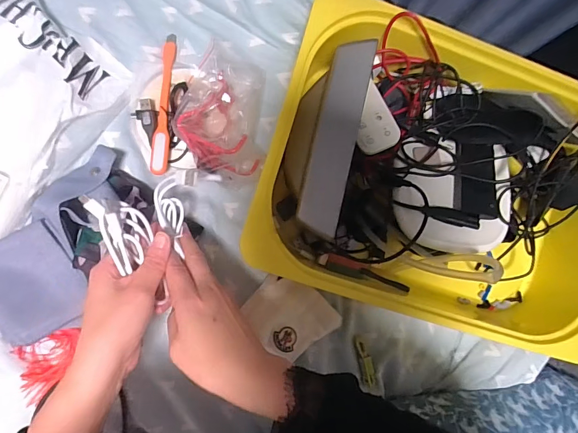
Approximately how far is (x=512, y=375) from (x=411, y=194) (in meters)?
0.292

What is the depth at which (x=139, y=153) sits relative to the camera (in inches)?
17.17

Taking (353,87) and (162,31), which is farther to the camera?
(162,31)

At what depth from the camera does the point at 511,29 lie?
1.007 m

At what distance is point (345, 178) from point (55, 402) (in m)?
0.297

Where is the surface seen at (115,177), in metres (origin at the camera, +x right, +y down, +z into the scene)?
(-0.186, -0.041, 0.406)

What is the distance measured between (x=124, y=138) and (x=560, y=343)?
0.534m

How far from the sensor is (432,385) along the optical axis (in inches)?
19.97

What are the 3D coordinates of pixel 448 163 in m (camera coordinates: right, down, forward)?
(0.184, -0.061, 0.438)

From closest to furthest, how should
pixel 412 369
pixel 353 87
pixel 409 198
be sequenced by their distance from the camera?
pixel 353 87 → pixel 409 198 → pixel 412 369

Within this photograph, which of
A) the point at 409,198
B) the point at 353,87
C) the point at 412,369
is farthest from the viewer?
the point at 412,369

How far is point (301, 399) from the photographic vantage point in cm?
27.9

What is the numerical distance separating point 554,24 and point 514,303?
0.813 metres

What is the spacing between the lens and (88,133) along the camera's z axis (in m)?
0.427

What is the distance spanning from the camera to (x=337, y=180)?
14.62 inches

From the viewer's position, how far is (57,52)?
1.303 ft

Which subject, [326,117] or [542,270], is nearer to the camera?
[326,117]

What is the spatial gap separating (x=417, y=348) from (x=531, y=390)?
0.175 metres

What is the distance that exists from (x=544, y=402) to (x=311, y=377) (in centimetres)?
39.6

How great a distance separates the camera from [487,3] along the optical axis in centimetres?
100.7

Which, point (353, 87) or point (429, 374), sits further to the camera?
point (429, 374)

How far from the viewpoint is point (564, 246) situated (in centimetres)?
48.8

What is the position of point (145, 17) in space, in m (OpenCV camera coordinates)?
(-0.171, -0.237, 0.451)
